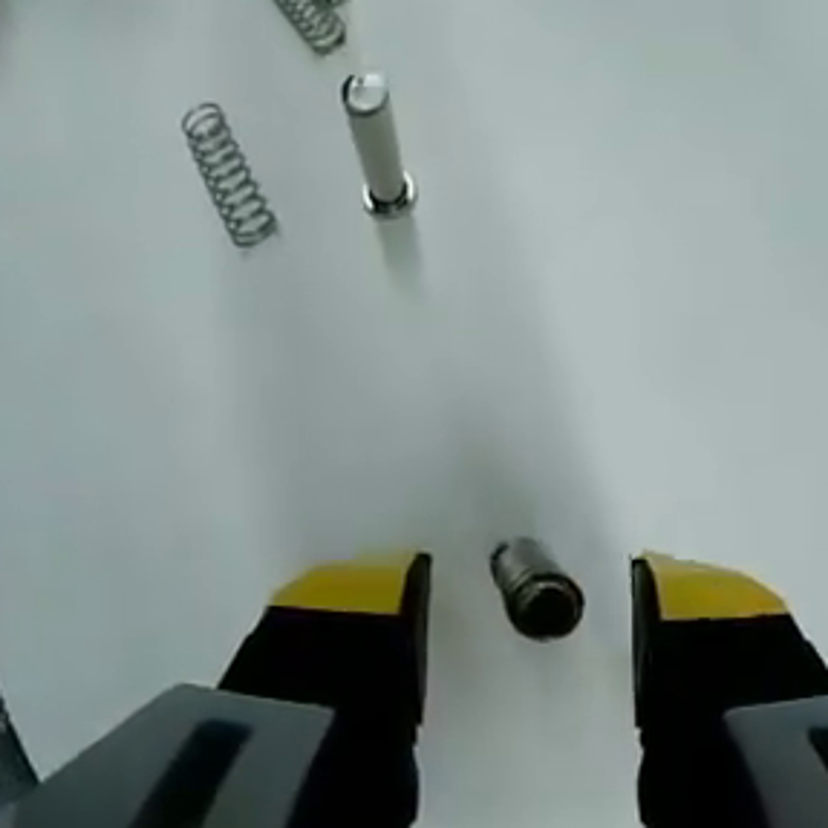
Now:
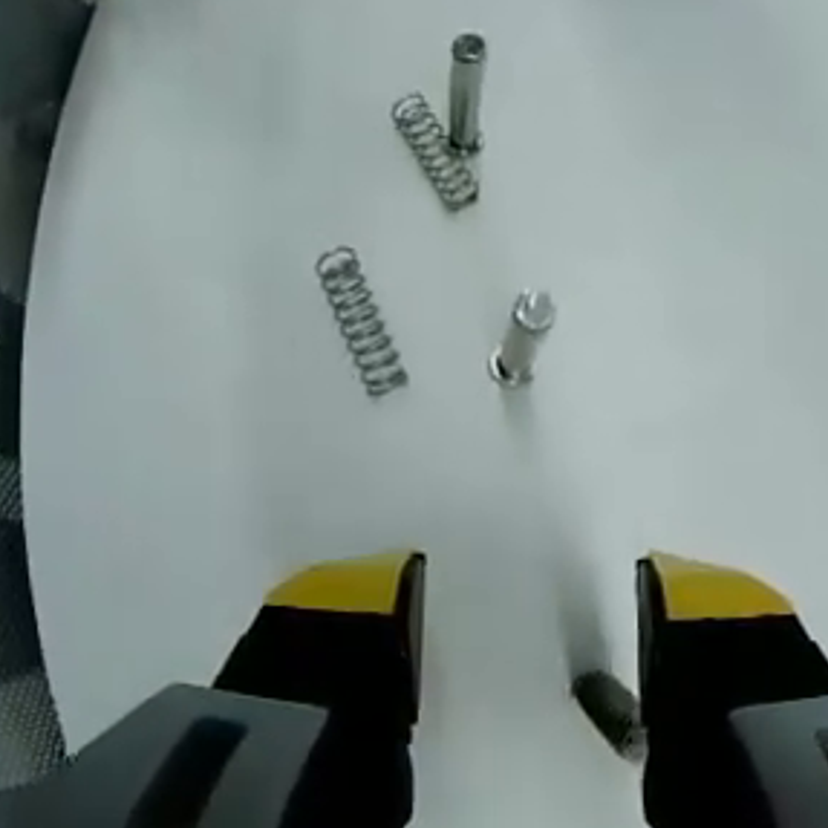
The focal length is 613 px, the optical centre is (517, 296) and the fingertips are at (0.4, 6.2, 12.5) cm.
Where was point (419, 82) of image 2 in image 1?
out of view
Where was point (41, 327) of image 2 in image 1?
out of view
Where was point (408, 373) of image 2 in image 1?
[278, 221]
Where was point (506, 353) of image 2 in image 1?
[377, 183]
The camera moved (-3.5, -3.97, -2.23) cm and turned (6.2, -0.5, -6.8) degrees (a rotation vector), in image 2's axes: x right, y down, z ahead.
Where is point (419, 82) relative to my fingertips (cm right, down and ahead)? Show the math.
In image 1: out of view, so can't triangulate
Depth: about 26.0 cm
Right of the camera: about -4.4 cm
Down from the camera: about -9.6 cm
From the fingertips = (right, down, depth) - fingertips = (-4.4, -9.6, 26.0) - (0.4, 6.2, 12.5) = (-4.8, -15.8, 13.5) cm
Between the fingers? no
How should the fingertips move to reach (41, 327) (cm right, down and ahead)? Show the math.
In image 1: out of view, so can't triangulate
Depth: about 19.8 cm
Right of the camera: about -19.8 cm
Down from the camera: about 1.3 cm
From the fingertips = (right, down, depth) - fingertips = (-19.8, 1.3, 19.8) - (0.4, 6.2, 12.5) = (-20.2, -4.9, 7.3) cm
Between the fingers? no
